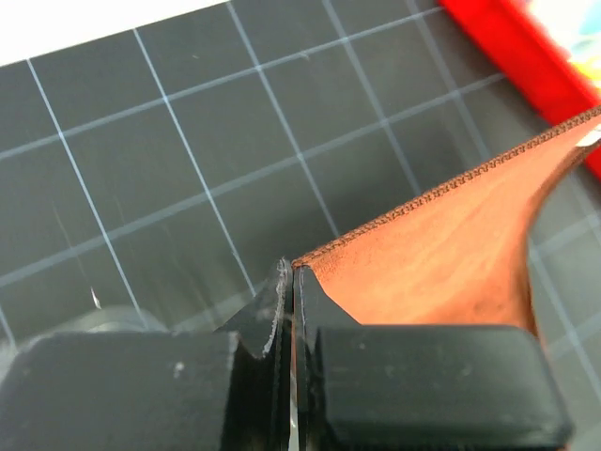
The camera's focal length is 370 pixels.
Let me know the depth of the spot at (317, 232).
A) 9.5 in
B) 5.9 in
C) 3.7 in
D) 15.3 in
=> D
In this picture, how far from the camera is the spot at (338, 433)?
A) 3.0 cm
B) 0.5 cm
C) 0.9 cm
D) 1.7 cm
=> A
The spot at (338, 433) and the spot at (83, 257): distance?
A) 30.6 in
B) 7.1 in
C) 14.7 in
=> C
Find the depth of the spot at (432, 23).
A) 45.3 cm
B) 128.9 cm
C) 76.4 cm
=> A
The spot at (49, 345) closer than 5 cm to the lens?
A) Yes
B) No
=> A
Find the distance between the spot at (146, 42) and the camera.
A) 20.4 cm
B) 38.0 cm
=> B
